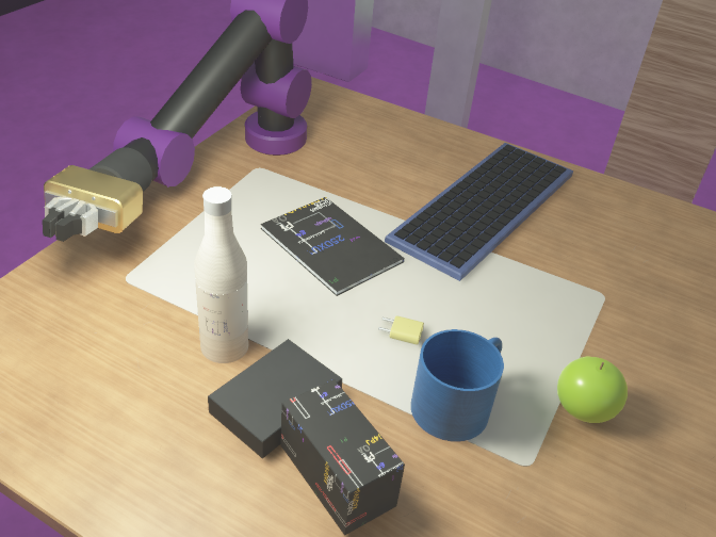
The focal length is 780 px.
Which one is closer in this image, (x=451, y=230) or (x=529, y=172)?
(x=451, y=230)

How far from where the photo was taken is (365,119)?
1424mm

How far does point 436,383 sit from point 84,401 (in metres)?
0.41

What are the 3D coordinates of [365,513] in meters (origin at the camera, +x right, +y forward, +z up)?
(0.008, 0.783, -0.246)

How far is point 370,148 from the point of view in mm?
1350

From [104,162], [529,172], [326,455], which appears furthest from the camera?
[529,172]

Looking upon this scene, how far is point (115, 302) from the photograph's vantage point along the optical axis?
1.01m

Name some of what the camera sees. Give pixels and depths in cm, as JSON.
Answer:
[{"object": "plug", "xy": [404, 329], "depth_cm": 99.4}, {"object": "bottle", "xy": [221, 282], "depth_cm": 86.0}, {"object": "book", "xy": [331, 245], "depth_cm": 112.2}, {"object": "box", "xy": [264, 393], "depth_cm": 87.6}]

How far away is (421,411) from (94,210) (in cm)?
47.0

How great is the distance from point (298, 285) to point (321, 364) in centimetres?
17.9

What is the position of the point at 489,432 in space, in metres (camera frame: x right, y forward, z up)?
(0.150, 0.901, -0.188)

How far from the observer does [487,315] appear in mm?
1049

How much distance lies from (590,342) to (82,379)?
0.64 meters

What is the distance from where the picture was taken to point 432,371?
0.93 metres

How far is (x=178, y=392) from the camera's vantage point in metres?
0.91

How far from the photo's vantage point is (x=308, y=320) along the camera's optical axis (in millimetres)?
1015

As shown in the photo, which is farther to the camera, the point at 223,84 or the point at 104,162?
the point at 223,84

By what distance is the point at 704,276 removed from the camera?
45.31 inches
